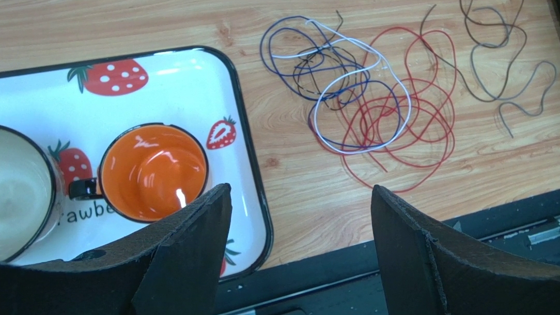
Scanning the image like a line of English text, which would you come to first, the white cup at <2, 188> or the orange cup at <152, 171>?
the white cup
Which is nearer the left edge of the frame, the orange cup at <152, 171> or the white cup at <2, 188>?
the white cup
